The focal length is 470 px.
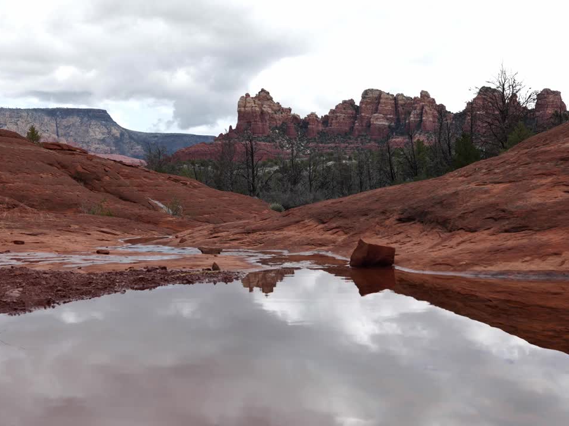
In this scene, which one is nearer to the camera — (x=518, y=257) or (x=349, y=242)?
(x=518, y=257)

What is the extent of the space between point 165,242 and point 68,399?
14.0m

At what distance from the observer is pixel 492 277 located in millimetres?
6614

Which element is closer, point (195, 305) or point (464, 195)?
point (195, 305)

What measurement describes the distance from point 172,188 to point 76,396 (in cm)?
3220

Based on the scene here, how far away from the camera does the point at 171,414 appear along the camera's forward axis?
2.31 meters

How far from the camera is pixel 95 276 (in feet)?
21.8

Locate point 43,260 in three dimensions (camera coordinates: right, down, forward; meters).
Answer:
(-4.79, 0.94, 9.58)

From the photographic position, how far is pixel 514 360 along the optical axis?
2.97 meters

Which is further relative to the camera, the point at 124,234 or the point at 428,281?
the point at 124,234

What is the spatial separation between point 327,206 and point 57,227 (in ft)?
34.3

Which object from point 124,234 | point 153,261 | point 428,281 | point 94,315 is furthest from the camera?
point 124,234

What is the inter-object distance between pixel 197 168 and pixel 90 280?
68156 mm

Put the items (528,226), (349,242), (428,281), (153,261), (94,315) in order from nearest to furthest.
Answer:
(94,315), (428,281), (528,226), (153,261), (349,242)

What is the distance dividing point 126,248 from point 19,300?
905 cm

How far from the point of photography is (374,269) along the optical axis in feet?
26.5

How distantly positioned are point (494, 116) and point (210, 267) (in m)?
32.5

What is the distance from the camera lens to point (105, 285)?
6018 mm

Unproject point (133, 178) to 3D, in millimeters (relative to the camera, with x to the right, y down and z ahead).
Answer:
(-10657, -2411, 33901)

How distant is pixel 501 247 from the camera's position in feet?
24.7

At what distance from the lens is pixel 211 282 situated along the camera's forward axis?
6.58 metres

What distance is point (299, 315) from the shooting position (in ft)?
14.5

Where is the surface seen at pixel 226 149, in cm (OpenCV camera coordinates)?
(-776, -851, 6420)
